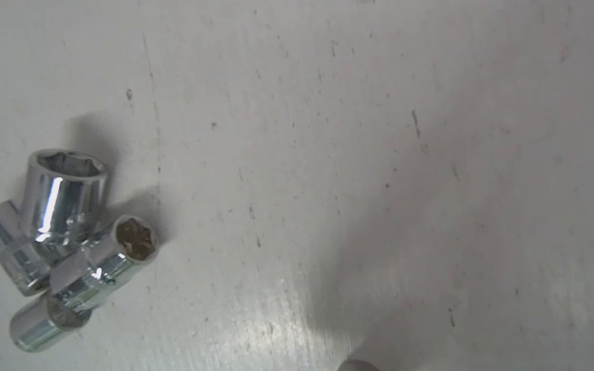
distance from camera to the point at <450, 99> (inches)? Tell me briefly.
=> Around 3.6 in.
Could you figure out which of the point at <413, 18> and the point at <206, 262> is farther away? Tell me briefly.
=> Probably the point at <206, 262>.
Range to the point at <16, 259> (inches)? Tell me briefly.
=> It's roughly 4.7 in from the lens.
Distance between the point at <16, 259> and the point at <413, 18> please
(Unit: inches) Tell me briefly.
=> Roughly 5.0 in in a straight line.
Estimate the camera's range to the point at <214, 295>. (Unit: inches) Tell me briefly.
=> Depth: 4.7 in.
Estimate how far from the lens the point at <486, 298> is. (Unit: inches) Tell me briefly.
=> I'd say 3.8 in.
